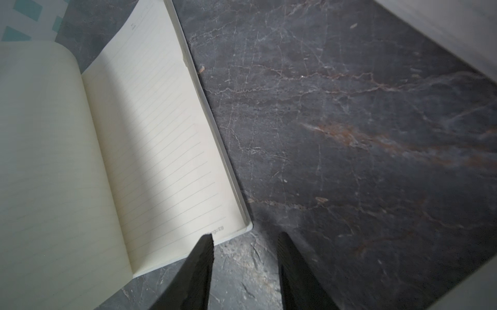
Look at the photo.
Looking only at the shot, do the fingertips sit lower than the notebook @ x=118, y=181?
yes
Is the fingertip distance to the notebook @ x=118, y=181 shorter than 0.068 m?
no
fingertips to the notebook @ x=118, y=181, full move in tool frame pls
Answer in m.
0.138 left / 0.025 down / 0.091 forward
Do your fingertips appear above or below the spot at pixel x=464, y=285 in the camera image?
above
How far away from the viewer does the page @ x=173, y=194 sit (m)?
0.153
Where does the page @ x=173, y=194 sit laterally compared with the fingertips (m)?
0.063 left
